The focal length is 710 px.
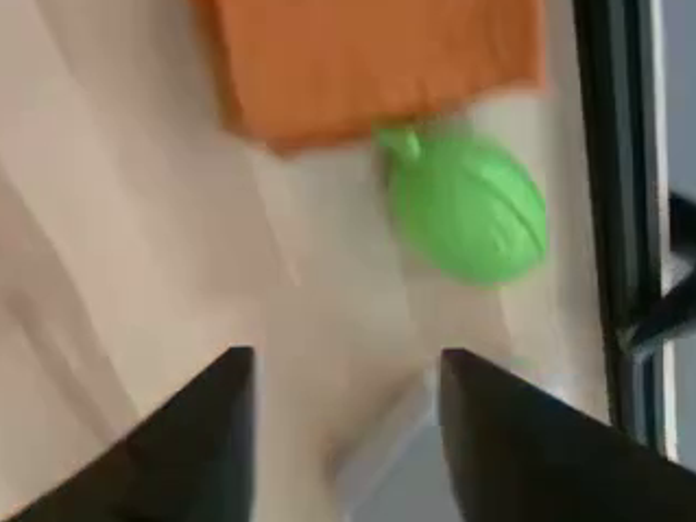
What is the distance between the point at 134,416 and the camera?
275 millimetres

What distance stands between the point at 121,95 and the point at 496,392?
17.8 centimetres

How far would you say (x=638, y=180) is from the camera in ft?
1.026

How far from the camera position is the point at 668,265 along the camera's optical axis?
1.133 feet

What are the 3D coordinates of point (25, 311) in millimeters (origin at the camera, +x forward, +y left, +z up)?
(240, 113, -17)

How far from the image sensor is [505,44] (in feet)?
0.842

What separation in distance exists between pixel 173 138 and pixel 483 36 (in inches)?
4.49

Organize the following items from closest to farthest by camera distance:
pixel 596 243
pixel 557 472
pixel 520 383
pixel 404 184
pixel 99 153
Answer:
pixel 557 472 < pixel 520 383 < pixel 99 153 < pixel 404 184 < pixel 596 243

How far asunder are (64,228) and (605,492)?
20.9 centimetres

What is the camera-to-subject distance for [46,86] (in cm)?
21.5

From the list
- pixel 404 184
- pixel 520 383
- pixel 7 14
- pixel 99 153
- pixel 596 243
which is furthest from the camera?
pixel 596 243

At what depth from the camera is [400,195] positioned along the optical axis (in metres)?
0.269

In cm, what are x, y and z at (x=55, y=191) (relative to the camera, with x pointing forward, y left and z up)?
(22.8, 9.7, 2.3)

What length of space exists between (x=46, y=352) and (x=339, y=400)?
0.415 feet

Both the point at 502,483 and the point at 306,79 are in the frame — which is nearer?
the point at 502,483

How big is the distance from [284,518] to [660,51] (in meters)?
0.258

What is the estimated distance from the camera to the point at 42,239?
0.233 meters

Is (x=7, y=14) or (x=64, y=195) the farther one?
(x=64, y=195)

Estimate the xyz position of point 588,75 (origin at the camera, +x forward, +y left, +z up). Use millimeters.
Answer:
(295, -97, 75)

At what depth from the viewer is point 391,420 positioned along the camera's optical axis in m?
0.319

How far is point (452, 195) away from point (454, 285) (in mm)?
70

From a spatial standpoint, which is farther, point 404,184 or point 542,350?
point 542,350

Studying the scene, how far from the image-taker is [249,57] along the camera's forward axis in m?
0.218
